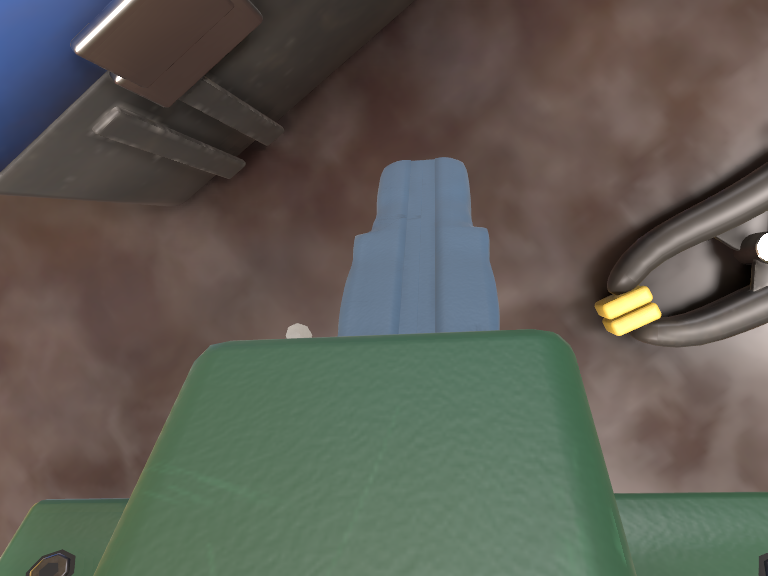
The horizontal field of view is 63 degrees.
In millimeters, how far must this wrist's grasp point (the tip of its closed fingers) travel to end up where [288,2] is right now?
103

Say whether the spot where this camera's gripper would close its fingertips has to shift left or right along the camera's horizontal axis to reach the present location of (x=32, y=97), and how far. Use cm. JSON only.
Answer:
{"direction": "left", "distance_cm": 11.1}

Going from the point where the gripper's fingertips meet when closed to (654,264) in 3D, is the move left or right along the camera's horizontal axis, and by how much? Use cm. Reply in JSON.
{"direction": "right", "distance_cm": 9.9}

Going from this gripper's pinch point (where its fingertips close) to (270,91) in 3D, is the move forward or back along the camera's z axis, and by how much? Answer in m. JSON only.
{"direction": "forward", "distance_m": 0.107}

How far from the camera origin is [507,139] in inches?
11.39

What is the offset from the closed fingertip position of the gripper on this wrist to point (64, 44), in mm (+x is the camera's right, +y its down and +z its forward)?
(-97, -40, 4)

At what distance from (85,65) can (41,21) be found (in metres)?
0.022

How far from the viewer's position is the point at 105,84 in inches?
7.63

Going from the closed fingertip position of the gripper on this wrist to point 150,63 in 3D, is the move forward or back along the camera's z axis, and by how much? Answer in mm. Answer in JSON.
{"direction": "forward", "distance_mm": 24}

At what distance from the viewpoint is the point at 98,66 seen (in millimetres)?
185

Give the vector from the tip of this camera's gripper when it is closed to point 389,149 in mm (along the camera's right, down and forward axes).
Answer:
(-8, -40, 134)

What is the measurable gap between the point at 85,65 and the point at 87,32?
0.057ft

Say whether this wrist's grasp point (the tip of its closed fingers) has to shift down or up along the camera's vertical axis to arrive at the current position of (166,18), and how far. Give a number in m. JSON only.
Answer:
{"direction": "up", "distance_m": 0.050}

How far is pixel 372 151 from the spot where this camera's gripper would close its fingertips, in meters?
0.142

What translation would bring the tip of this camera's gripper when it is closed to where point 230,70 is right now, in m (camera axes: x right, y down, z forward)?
(-0.068, -0.055, 0.070)

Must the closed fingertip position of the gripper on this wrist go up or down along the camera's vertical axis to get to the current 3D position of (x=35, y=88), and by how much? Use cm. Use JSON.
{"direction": "up", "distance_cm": 3.0}

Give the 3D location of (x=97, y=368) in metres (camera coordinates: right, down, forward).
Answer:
(-0.151, 0.042, 0.333)

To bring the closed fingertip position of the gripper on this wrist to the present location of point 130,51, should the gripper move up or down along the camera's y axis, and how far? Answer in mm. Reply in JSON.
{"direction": "up", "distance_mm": 41}

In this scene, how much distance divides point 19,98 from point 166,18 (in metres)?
0.047

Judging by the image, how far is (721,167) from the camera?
272mm
